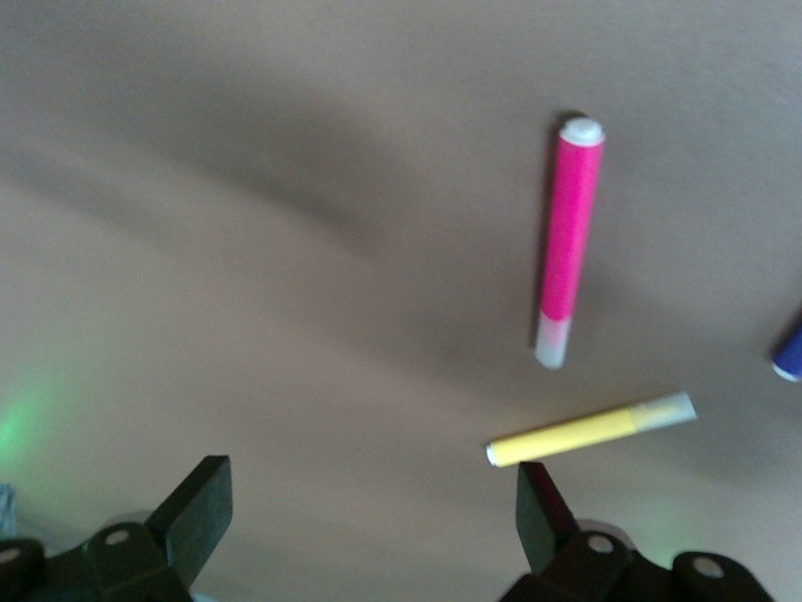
<question>Work out how much the end effector should move sideways and vertically to point at the pink marker at x=580, y=147. I need it in millimetres. A rough figure will do. Reply in plain English.</question>
<answer>The alignment correction needed for the pink marker at x=580, y=147 in the gripper's own frame is 78 mm right and 121 mm up.</answer>
<question>Is the pink marker at x=580, y=147 still farther away than 80 mm along the line the tool tip is pointing?</question>
<answer>No</answer>
<question>Report the distance the yellow marker at x=667, y=410 lies ahead of the fingertips along the gripper's heading. I need it in millimetres. A rough figure will do. Reply in plain English.</question>
<answer>Moving straight along its axis, the tool tip reaches the level of the yellow marker at x=667, y=410 after 127 mm.</answer>
<question>To grab the yellow marker at x=667, y=410, do I steer left or right? Reply in plain English.</question>
<answer>Relative to my fingers, the yellow marker at x=667, y=410 is on my right.</answer>
